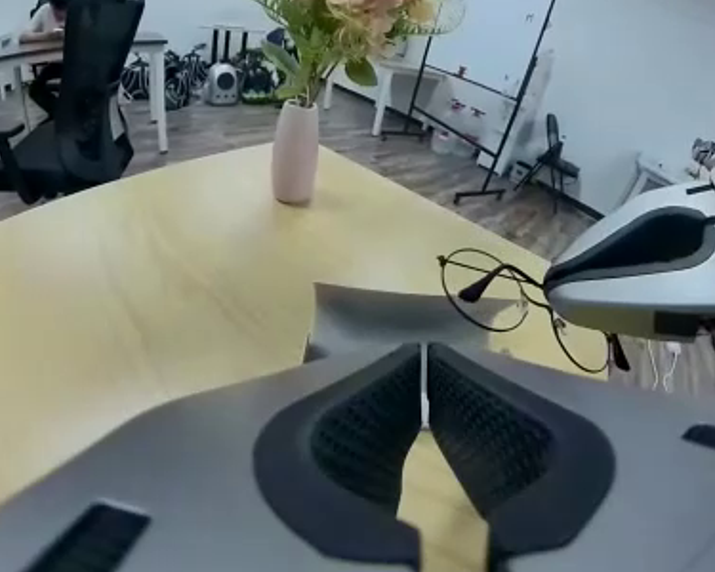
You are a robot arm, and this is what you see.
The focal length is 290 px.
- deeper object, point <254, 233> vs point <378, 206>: point <378, 206>
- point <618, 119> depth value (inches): 71.0
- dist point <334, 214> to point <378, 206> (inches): 2.8
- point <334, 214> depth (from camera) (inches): 15.1
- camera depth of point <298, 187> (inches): 14.5
